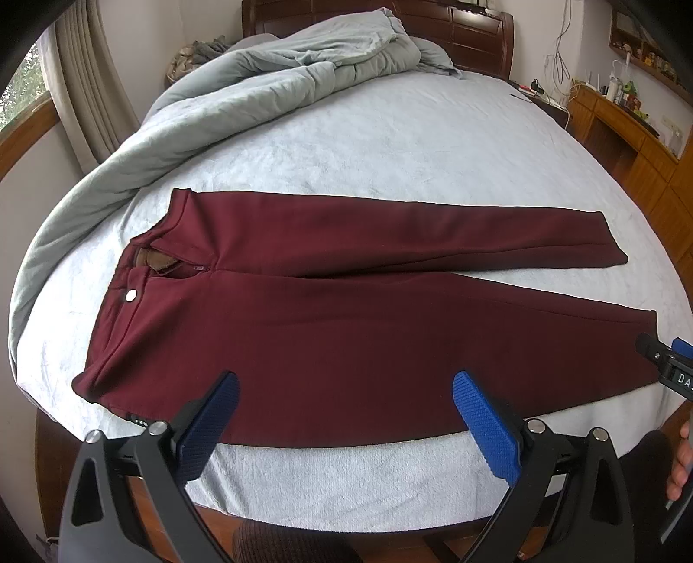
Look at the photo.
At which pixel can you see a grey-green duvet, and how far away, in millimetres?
(225, 100), 516 millimeters
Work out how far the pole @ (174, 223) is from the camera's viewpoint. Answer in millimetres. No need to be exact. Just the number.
no pole in view
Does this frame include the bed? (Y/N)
Y
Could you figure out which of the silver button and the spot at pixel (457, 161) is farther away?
spot at pixel (457, 161)
